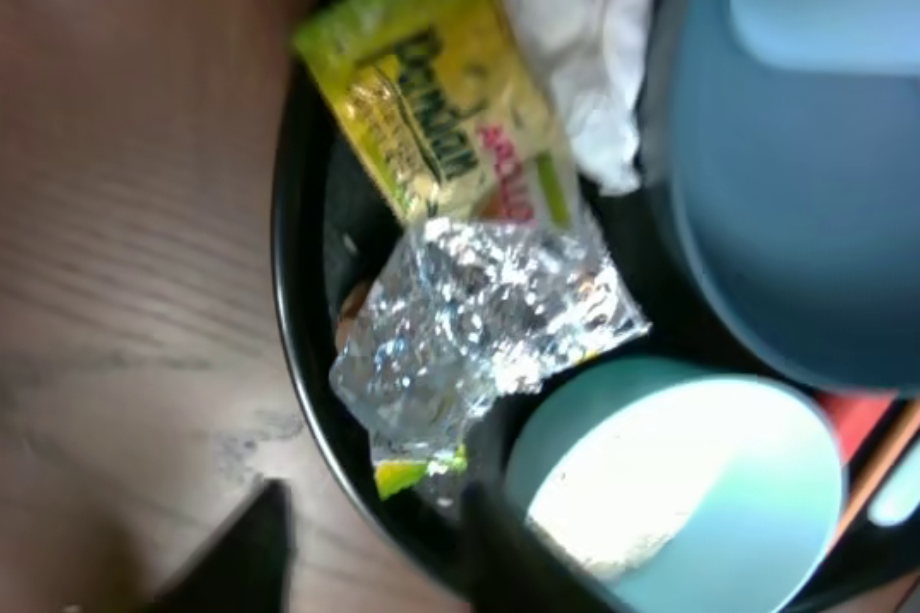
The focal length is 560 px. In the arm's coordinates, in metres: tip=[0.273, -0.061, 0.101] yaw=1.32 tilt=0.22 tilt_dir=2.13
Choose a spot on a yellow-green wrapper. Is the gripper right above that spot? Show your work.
Yellow-green wrapper: at (436, 112)
Spot straight below the gripper: (348, 396)
Gap right in the image: about 0.027 m
Gap up in the image: about 0.067 m
Image right, in the arm's axes = (cos(yaw), sin(yaw)) = (cos(1.32), sin(1.32)) = (0.248, 0.969)
Image up, in the arm's axes = (-sin(yaw), cos(yaw)) = (-0.969, 0.248)
Move = gap right * image right + gap up * image up = 0.027 * (0.248, 0.969) + 0.067 * (-0.969, 0.248) = (-0.058, 0.043) m
New position = tip + move = (0.273, -0.061) + (-0.058, 0.043) = (0.215, -0.018) m
Distance to move = sqrt((-0.058)^2 + 0.043^2) = 0.072 m
Lined up (within 0.02 m)? 0.072 >= 0.02, so no
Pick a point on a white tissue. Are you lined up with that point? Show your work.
White tissue: at (590, 69)
Spot straight below the gripper: (348, 396)
Gap right in the image: about 0.072 m
Gap up in the image: about 0.079 m
Image right, in the arm's axes = (cos(yaw), sin(yaw)) = (cos(1.32), sin(1.32)) = (0.248, 0.969)
Image up, in the arm's axes = (-sin(yaw), cos(yaw)) = (-0.969, 0.248)
Move = gap right * image right + gap up * image up = 0.072 * (0.248, 0.969) + 0.079 * (-0.969, 0.248) = (-0.059, 0.089) m
New position = tip + move = (0.273, -0.061) + (-0.059, 0.089) = (0.214, 0.028) m
Distance to move = sqrt((-0.059)^2 + 0.089^2) = 0.107 m
Lined up (within 0.02 m)? 0.107 >= 0.02, so no
